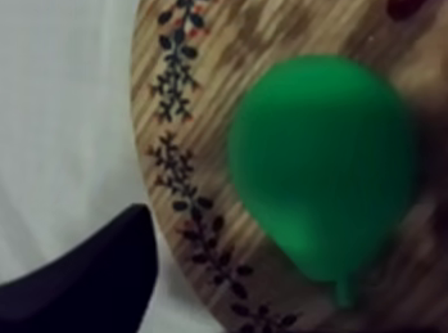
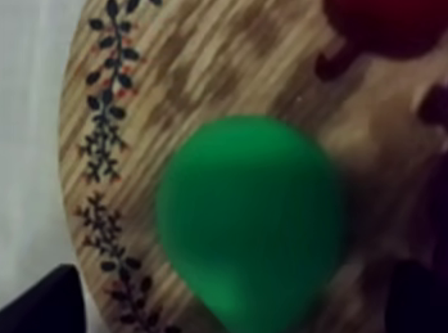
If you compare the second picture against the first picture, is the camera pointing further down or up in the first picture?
down

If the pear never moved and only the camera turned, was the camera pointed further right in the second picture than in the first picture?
yes

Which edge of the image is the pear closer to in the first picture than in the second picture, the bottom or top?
top

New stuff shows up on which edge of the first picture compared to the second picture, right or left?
left

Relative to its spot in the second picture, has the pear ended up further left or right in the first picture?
right

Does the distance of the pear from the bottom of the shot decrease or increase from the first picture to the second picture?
decrease

